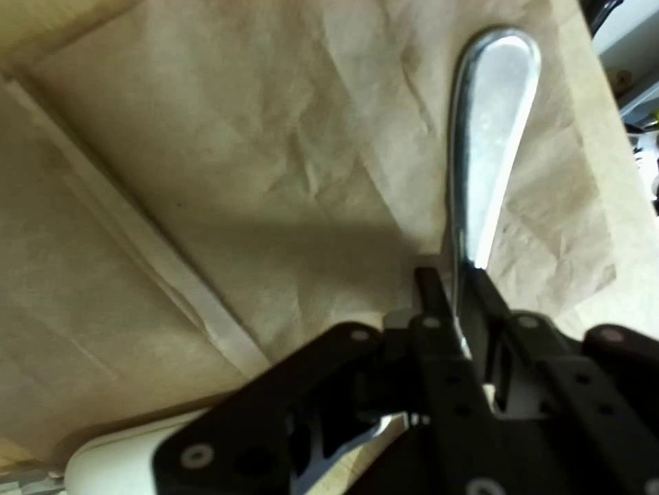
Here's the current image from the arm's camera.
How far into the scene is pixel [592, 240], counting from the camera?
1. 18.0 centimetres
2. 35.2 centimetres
1.
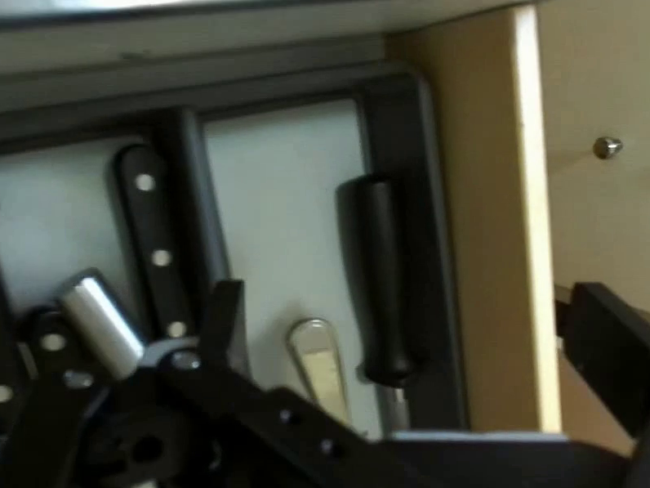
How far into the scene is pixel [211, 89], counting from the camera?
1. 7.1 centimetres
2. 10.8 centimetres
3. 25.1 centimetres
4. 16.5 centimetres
3.
